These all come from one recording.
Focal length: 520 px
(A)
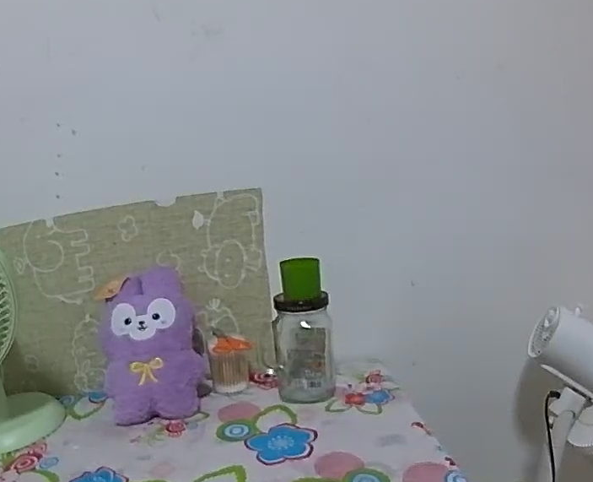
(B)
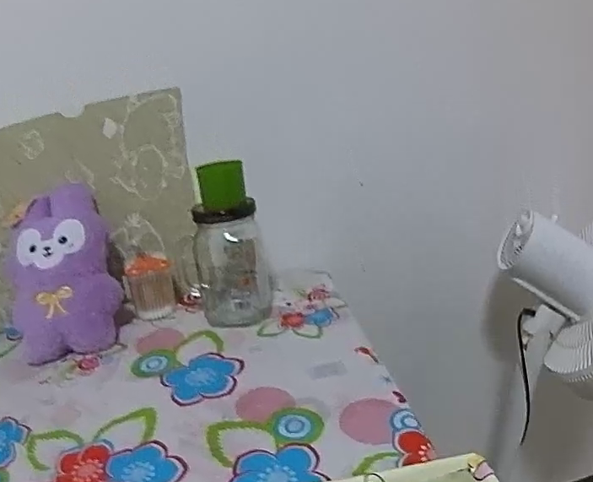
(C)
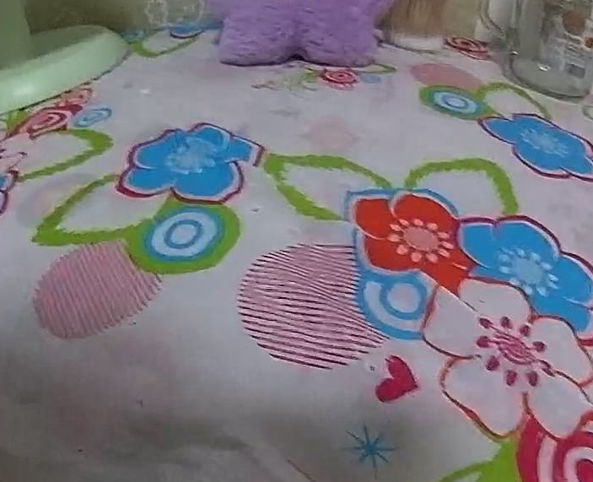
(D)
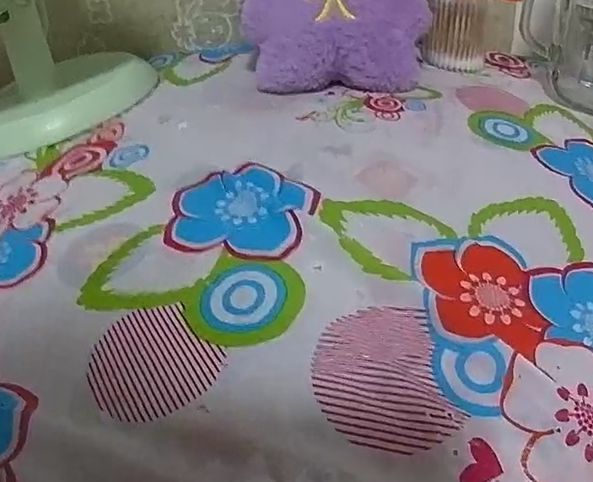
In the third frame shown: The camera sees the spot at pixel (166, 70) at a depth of 15 inches.
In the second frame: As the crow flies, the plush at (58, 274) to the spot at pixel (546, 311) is 25 inches.
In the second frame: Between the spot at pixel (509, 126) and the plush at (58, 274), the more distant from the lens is the spot at pixel (509, 126).
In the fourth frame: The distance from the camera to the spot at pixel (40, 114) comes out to 14 inches.
